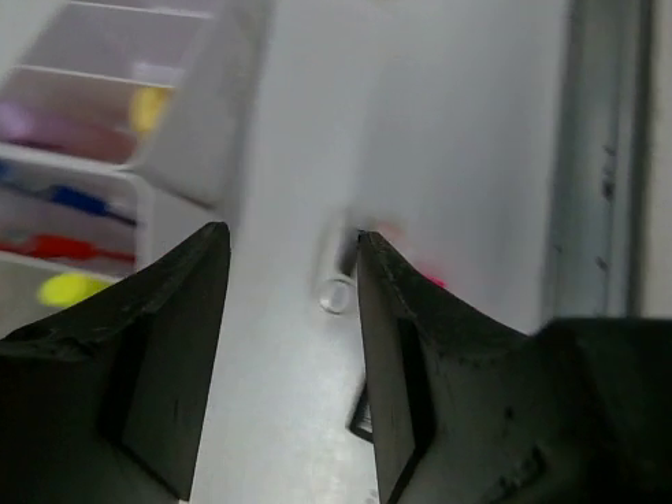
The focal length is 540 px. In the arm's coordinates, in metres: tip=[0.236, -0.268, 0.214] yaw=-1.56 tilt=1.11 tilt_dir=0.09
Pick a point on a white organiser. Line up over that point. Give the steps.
White organiser: pixel (179, 25)
Spot straight below the gripper: (355, 276)
Error right in the picture ~ -0.092 m
Error up in the picture ~ 0.139 m
Picture right, in the arm's axes = (cos(yaw), sin(yaw)) = (cos(-1.56), sin(-1.56)) = (0.011, -1.000)
Picture up, in the arm's axes = (-sin(yaw), cos(yaw)) = (1.000, 0.011)
Move = error right * picture right + error up * picture up = -0.092 * (0.011, -1.000) + 0.139 * (1.000, 0.011) = (0.138, 0.094) m
Goal = tip + move = (0.236, -0.268) + (0.138, 0.094) = (0.374, -0.174) m
Distance to move = sqrt(0.138**2 + 0.094**2) = 0.167 m
Already lined up (within 0.02 m)? 0.167 >= 0.02, so no
